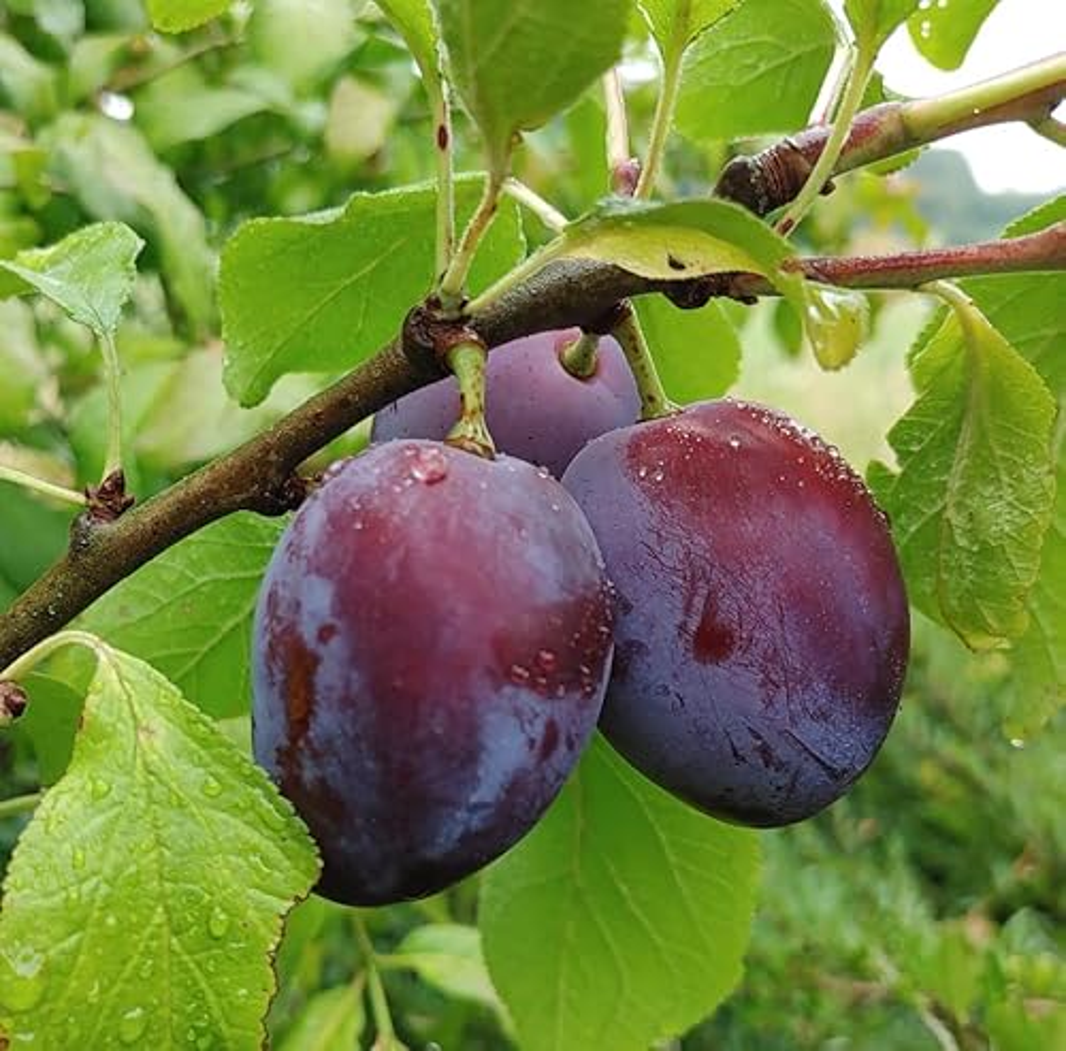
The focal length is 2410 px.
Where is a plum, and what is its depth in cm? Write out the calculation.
Position in the image: (429, 664)
Endpoints: (378, 902), (472, 455)
Apparent size = √((472 - 378)² + (902 - 455)²) = 457 px
Actual size ≈ 4.8 cm
Depth = focal length · actual size / apparent size = 2410 · 4.8 / 457 = 25.3 cm
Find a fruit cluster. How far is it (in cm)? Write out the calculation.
Position in the image: (568, 621)
Endpoints: (254, 685), (894, 551)
Apparent size = √((894 - 254)² + (685 - 551)²) = 654 px
Actual size ≈ 7.2 cm
Depth = focal length · actual size / apparent size = 2410 · 7.2 / 654 = 26.5 cm
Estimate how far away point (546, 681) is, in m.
0.256
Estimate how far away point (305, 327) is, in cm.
35.0
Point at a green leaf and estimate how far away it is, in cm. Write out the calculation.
Position in the image: (973, 482)
Endpoints: (973, 316), (973, 644)
Apparent size = 644 - 316 = 328 px
Actual size ≈ 4.2 cm
Depth = focal length · actual size / apparent size = 2410 · 4.2 / 328 = 30.9 cm
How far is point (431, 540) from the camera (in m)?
0.252
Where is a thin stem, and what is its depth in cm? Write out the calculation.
Position in the image: (444, 175)
Endpoints: (442, 79), (446, 271)
Apparent size = √((446 - 442)² + (271 - 79)²) = 192 px
Actual size ≈ 2.3 cm
Depth = focal length · actual size / apparent size = 2410 · 2.3 / 192 = 28.9 cm
